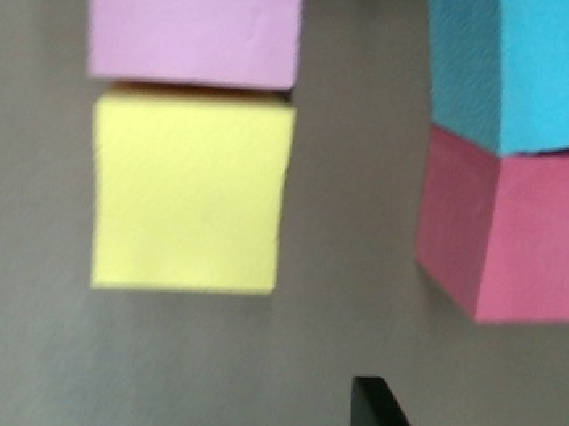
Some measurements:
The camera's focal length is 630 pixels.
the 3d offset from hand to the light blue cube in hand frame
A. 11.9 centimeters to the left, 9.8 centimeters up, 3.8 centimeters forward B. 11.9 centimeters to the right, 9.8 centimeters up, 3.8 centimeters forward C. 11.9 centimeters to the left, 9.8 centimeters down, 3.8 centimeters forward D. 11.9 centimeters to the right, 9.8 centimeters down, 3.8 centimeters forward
B
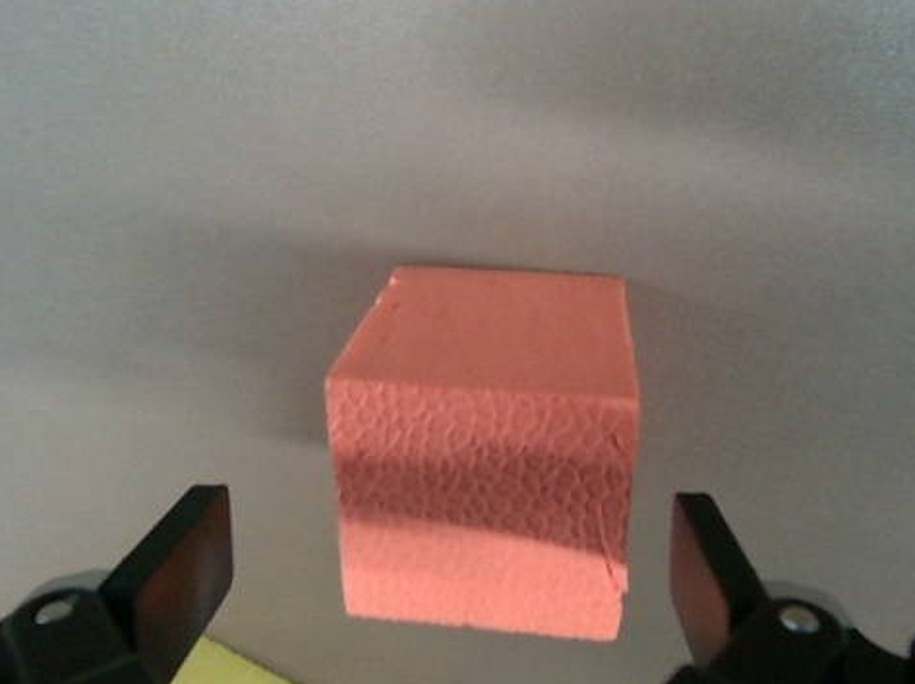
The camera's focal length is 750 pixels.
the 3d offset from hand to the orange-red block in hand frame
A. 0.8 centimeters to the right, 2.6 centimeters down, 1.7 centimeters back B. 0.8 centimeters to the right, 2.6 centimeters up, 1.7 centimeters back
B
